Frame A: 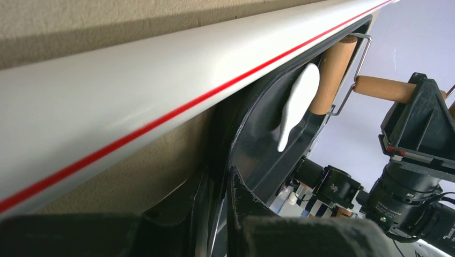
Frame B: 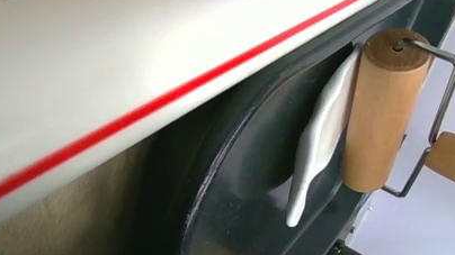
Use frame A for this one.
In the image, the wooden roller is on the right.
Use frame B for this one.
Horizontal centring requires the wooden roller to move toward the left.
